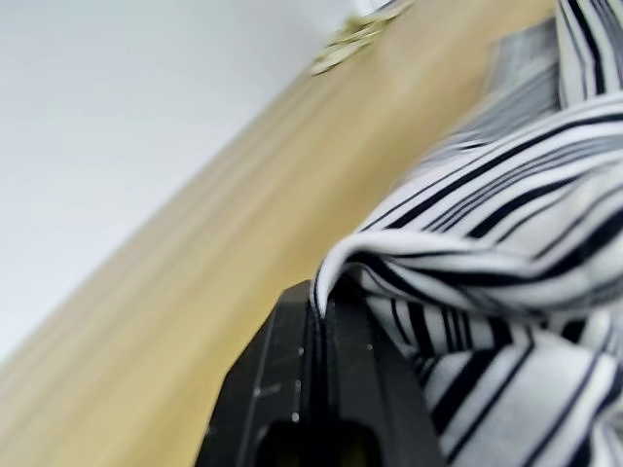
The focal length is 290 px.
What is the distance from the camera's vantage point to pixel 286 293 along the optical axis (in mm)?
77

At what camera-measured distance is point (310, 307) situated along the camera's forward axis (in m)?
0.070

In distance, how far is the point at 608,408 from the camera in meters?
0.066

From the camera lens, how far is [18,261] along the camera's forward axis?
446mm

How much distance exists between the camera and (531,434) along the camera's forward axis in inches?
2.65

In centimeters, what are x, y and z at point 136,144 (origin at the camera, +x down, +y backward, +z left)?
(-18.9, -52.2, 31.6)

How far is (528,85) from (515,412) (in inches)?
8.27

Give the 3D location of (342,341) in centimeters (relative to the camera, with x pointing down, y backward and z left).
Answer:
(1.9, -6.2, -0.6)

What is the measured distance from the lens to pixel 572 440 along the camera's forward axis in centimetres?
6.4

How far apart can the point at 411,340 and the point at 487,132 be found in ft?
0.523

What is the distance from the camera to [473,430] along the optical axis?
71 mm

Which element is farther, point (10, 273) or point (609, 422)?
point (10, 273)

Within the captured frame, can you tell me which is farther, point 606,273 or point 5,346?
point 5,346

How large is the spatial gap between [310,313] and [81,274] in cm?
58.6

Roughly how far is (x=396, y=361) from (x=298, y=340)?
21 mm

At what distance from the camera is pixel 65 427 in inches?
9.40

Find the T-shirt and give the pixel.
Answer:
[505,273]
